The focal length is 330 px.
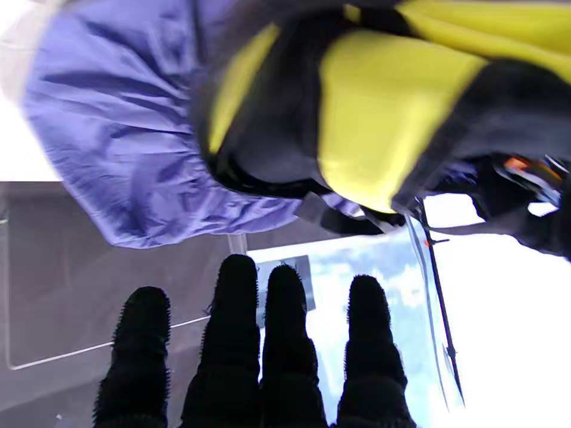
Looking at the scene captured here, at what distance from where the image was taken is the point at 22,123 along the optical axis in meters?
0.28

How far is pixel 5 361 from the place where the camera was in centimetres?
40.7

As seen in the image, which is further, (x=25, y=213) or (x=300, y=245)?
(x=300, y=245)

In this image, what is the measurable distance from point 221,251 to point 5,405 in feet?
1.04

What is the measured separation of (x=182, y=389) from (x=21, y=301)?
0.802ft

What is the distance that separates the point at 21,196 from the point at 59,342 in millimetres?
197

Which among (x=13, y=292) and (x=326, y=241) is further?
(x=326, y=241)

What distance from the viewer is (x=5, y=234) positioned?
0.43 metres

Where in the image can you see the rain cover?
[117,131]

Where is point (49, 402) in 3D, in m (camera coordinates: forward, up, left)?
(0.417, -0.232, 0.289)

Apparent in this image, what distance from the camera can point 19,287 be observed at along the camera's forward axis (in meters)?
0.43

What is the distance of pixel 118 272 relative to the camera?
482mm

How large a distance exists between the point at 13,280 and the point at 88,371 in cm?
14.9

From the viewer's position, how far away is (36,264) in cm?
44.2

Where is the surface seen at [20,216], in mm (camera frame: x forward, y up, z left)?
(445, -3, 342)

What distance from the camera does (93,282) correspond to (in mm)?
468

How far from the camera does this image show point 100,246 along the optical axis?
478 mm

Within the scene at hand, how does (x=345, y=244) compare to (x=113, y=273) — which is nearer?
(x=113, y=273)

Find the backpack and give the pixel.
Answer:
[379, 113]
